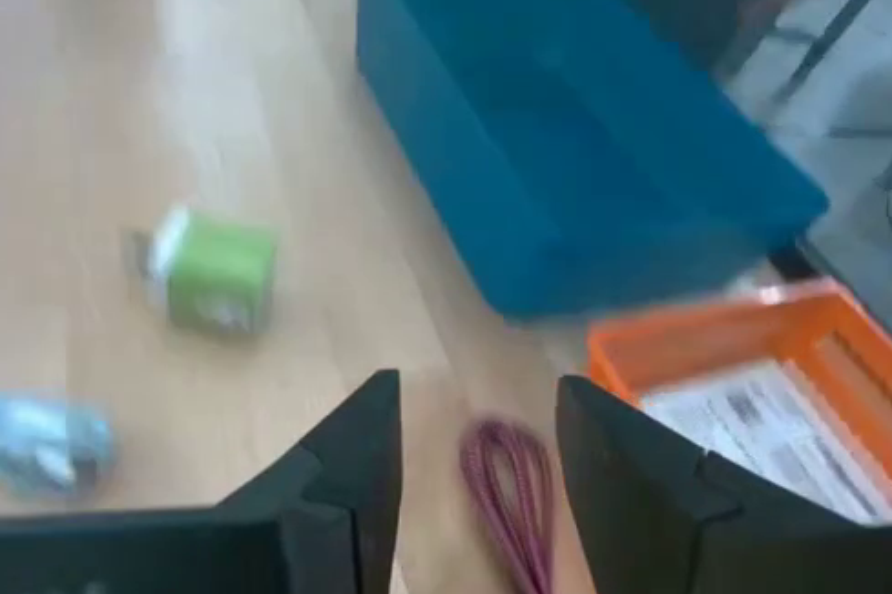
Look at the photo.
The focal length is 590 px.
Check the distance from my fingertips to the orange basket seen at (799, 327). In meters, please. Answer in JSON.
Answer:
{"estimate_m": 0.229}
